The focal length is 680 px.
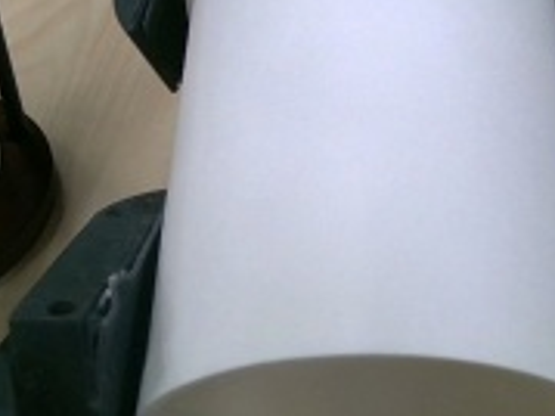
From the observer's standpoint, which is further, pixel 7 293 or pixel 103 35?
pixel 103 35

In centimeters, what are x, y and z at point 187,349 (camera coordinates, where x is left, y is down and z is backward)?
(0.9, 1.4, -6.6)

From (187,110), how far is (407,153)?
0.105 ft

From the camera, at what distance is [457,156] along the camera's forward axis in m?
0.066

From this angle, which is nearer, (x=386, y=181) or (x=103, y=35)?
(x=386, y=181)

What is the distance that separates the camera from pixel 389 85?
0.069 m

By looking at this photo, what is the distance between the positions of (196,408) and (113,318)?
1.3cm

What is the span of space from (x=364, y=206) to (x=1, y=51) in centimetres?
20.2

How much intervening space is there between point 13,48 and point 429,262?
0.298 m

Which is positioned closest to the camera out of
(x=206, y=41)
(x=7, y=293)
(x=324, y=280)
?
(x=324, y=280)

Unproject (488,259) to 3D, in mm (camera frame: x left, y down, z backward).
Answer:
(-20, 5, -62)

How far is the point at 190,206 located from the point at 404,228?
0.025 m

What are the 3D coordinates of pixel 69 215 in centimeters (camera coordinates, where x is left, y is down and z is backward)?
(7.5, 0.3, -24.7)

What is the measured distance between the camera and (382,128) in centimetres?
6.7

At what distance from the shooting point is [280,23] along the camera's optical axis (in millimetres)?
78

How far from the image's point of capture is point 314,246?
63mm

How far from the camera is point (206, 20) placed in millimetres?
89

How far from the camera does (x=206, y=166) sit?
0.076 m

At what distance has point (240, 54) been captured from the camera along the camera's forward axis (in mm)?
79

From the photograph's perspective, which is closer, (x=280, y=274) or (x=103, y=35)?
(x=280, y=274)

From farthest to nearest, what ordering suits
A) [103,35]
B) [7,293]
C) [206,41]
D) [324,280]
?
[103,35] > [7,293] > [206,41] > [324,280]

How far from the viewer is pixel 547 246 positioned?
0.066m
